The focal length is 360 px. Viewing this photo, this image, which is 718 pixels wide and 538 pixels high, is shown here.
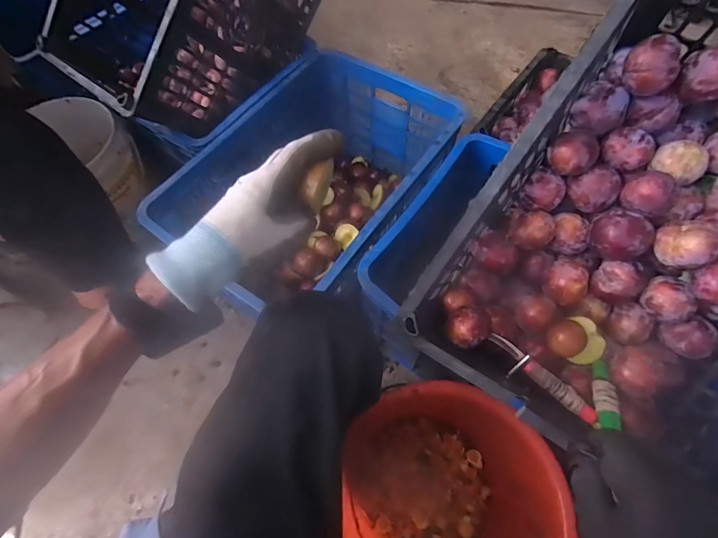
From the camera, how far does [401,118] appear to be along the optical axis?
82.5cm

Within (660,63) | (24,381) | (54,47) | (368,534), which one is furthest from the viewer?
(54,47)

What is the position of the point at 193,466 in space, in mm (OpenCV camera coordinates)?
(-162, 194, 355)

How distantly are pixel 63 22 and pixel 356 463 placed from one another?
113.5cm

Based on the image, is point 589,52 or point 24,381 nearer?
point 24,381

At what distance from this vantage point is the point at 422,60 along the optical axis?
4.284 feet

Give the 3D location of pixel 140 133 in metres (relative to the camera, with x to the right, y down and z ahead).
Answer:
(-0.513, -0.319, 0.851)

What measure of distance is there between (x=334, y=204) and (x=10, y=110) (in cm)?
73.2

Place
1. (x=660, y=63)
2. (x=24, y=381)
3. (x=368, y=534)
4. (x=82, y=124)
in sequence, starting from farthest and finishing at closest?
1. (x=82, y=124)
2. (x=368, y=534)
3. (x=660, y=63)
4. (x=24, y=381)

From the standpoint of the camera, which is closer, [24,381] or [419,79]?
[24,381]

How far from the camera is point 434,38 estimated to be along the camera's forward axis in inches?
54.24

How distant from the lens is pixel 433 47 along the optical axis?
4.433 feet

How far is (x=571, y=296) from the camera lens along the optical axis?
477 millimetres

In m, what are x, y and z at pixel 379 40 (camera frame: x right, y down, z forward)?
(0.077, -0.857, 1.359)

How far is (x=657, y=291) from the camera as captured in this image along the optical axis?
1.481 feet

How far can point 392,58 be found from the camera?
1306 millimetres

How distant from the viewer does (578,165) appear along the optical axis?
45.4 cm

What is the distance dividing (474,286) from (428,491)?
40.8 cm

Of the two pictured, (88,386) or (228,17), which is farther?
(228,17)

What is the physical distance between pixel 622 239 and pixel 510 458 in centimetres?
40.9

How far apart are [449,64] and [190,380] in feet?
4.287

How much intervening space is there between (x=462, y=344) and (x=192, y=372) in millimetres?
650

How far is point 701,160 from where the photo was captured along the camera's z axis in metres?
0.436
